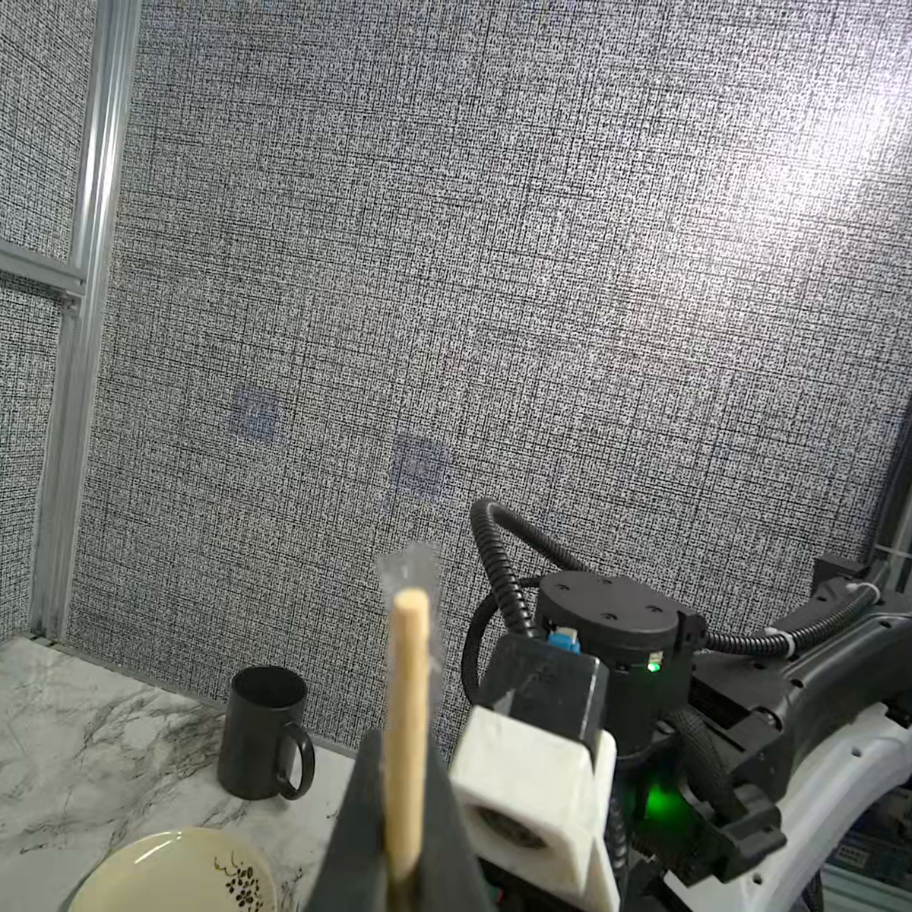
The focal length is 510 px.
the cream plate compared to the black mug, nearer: cream plate
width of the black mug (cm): 8.3
